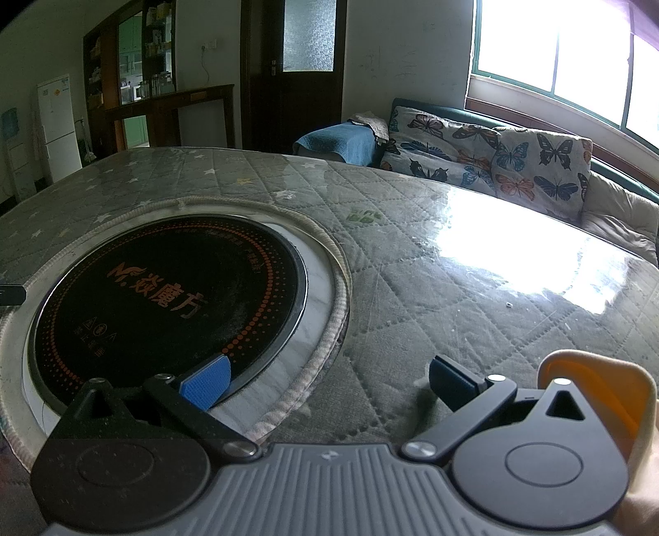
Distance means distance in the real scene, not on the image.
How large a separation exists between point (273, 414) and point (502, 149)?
164.1 cm

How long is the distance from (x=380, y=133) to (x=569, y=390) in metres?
1.607

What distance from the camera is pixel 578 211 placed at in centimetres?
117.9

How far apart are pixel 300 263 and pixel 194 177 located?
10.71 inches

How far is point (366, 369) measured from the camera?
0.156m

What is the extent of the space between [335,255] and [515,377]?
16.0cm

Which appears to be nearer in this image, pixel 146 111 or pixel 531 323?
pixel 531 323

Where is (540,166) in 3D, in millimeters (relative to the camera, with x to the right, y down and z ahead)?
(1076, -611, 1201)

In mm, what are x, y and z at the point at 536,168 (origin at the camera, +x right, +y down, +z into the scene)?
(1056, -599, 1210)

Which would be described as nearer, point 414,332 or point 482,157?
point 414,332

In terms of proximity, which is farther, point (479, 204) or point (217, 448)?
point (479, 204)

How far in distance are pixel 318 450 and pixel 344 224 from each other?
9.59 inches

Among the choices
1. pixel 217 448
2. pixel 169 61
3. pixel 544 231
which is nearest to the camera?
pixel 217 448

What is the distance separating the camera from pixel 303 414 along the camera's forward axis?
0.134m

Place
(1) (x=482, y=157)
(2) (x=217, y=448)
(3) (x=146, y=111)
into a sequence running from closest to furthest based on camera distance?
(2) (x=217, y=448)
(1) (x=482, y=157)
(3) (x=146, y=111)

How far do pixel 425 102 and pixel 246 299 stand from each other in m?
1.820

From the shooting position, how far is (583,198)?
1.151 meters

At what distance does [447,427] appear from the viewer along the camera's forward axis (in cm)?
6.4

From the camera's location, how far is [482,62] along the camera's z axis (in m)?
1.675

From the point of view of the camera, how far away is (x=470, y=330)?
0.590ft

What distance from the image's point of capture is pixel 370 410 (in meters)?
0.136

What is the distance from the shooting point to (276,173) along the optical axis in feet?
1.299

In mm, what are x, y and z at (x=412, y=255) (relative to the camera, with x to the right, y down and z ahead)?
(68, -25, 245)
